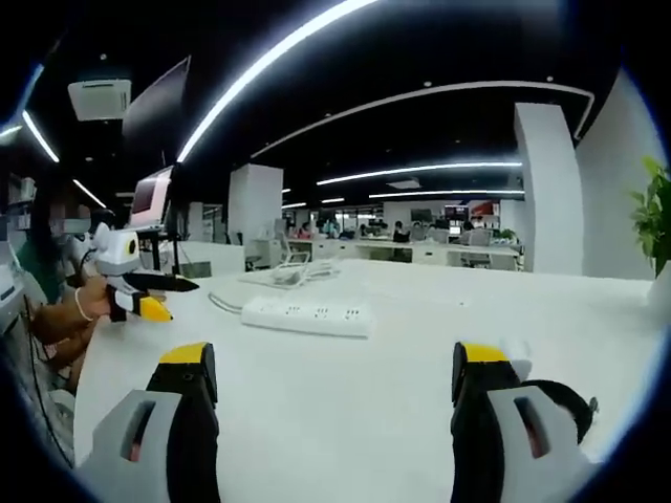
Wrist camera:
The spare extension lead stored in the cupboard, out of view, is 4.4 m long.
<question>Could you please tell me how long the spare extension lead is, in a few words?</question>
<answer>It is 4.4 m long.</answer>
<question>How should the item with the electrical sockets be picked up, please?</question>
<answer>Grip its body, without pulling the cord.</answer>
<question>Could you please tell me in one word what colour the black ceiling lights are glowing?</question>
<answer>White</answer>
<question>Tell me the distance from the viewpoint to the strip at (306, 314). Use meters.</question>
<answer>0.32</answer>
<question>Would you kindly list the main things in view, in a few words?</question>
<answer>Table, power strip, cable, plant, pillars, ceiling lights, screen, chairs, people, grippers.</answer>
